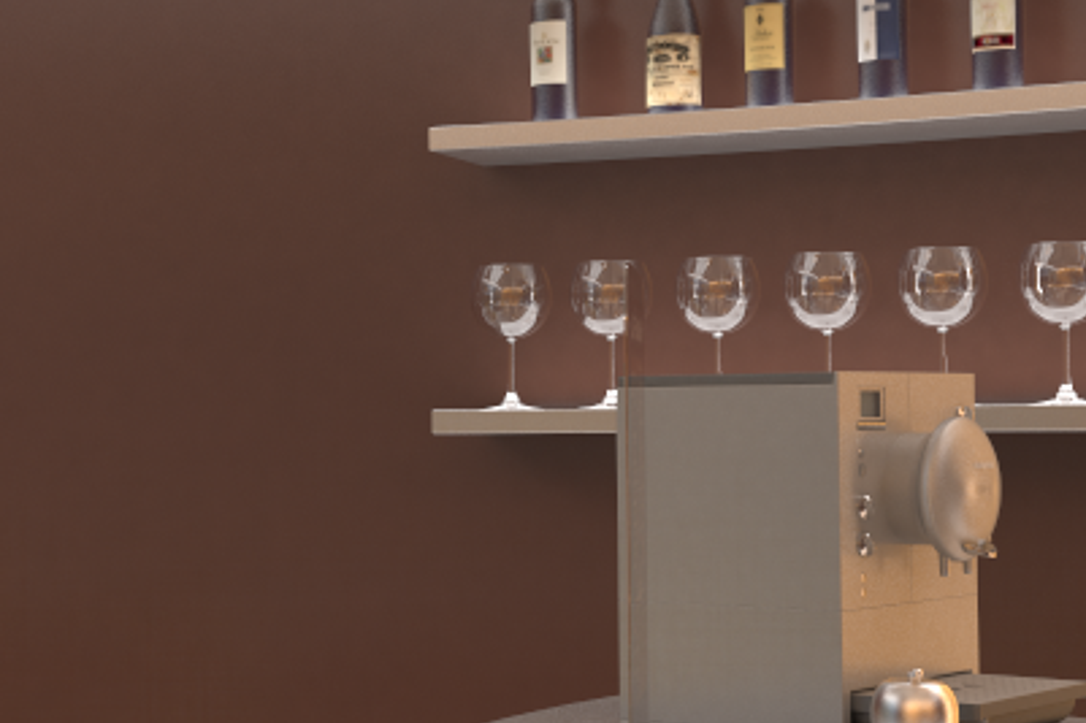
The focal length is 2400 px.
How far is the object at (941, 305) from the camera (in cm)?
336.2
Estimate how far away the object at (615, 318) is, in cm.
359.5
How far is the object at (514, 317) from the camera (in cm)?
366.3
